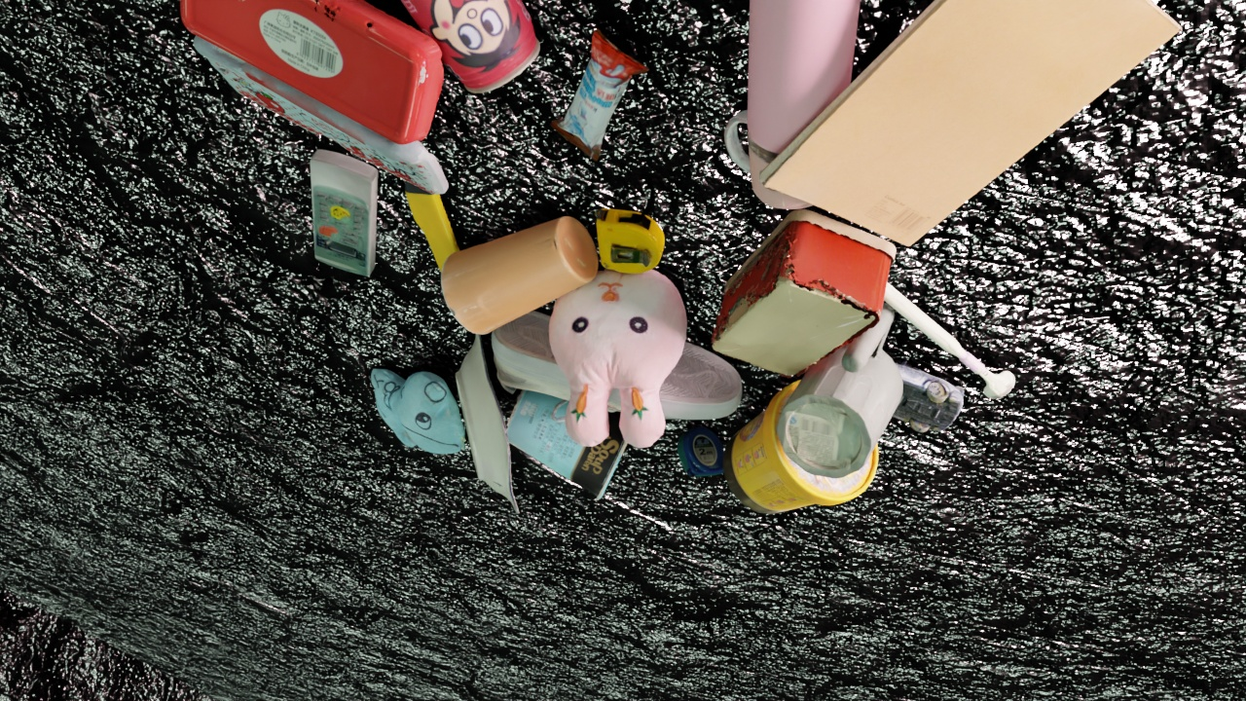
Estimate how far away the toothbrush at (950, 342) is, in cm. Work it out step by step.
Edge pixels: (883, 299), (1010, 392)
Real size across the line of sight ≈ 13.3 cm
Apparent size = √((1010 - 883)² + (392 - 299)²) = 157 px
Focal length ≈ 890 px
Distance from the camera = focal length × real size / apparent size = 890 × 13.3 / 157 = 75.4 cm
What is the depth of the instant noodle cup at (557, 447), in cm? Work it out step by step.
Edge pixels: (510, 416), (616, 468)
Real size across the line of sight ≈ 12.3 cm
Apparent size = √((616 - 510)² + (468 - 416)²) = 118 px
Distance from the camera = focal length × real size / apparent size = 890 × 12.3 / 118 = 92.8 cm
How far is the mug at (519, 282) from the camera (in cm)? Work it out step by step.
Edge pixels: (446, 305), (589, 233)
Real size across the line of sight ≈ 13.8 cm
Apparent size = √((589 - 446)² + (305 - 233)²) = 160 px
Distance from the camera = focal length × real size / apparent size = 890 × 13.8 / 160 = 76.8 cm
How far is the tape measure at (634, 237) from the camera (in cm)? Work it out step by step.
Edge pixels: (597, 240), (665, 240)
Real size across the line of sight ≈ 5.7 cm
Apparent size = 665 - 597 = 68 px
Distance from the camera = focal length × real size / apparent size = 890 × 5.7 / 68 = 74.6 cm
